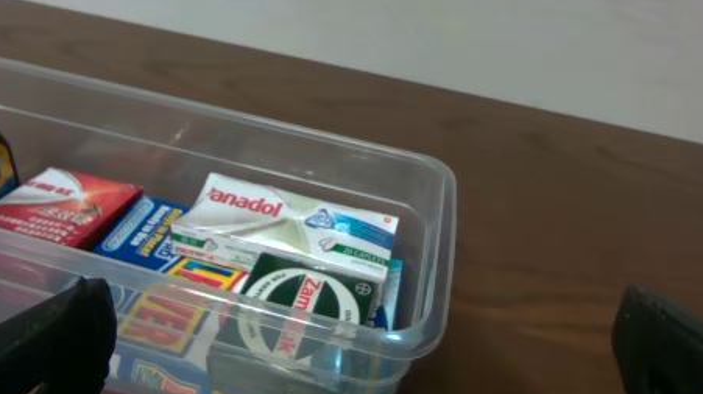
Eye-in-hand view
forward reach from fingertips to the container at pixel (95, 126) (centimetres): 22.6
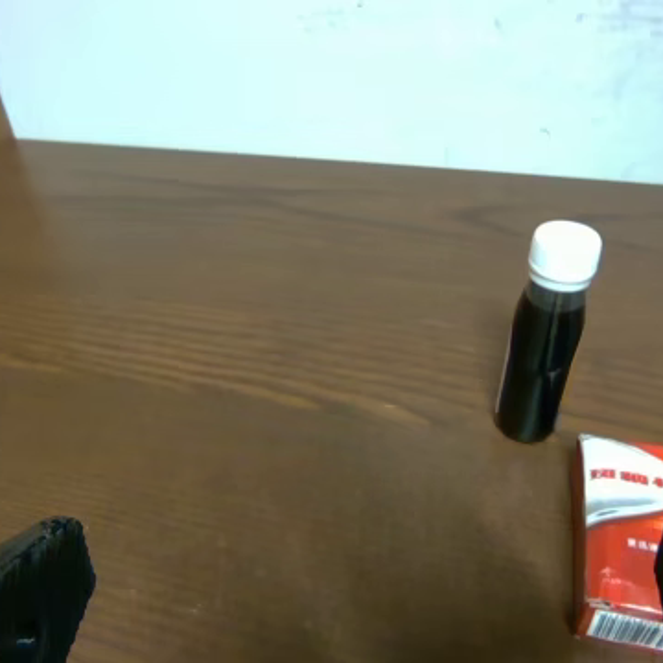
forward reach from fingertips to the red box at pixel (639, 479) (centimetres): 13.3
